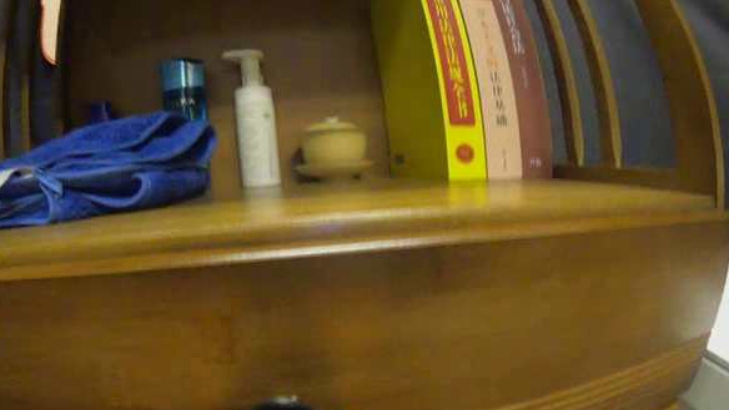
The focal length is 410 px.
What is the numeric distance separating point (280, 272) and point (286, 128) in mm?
443

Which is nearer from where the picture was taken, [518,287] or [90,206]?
[518,287]

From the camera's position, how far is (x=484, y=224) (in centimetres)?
14.1

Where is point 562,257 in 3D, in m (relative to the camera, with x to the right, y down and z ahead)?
(0.080, 0.020, 0.149)

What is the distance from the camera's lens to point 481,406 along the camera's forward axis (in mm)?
147

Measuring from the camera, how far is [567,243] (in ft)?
0.488

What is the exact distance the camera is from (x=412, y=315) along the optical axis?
136 mm

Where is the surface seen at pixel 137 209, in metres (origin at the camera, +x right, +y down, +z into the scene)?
(-0.144, 0.000, 0.234)

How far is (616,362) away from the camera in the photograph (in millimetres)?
164

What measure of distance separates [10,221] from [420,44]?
0.394 meters

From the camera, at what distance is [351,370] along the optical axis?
0.133 metres

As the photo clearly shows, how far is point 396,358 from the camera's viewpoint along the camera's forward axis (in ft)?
0.448

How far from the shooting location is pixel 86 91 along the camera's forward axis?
0.463m

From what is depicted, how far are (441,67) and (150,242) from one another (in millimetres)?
319

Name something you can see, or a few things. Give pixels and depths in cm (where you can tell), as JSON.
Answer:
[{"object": "worktop", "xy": [271, 217]}, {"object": "saucer", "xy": [335, 172], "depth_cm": 45.0}, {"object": "folded blue towel", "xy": [92, 168], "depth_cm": 22.4}, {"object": "small blue-capped jar", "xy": [182, 89], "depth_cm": 42.5}, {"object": "white pump bottle", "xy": [254, 119], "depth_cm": 48.1}]

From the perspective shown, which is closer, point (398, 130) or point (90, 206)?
point (90, 206)

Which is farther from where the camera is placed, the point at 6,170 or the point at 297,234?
the point at 6,170

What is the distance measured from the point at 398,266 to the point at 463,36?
31.8 centimetres
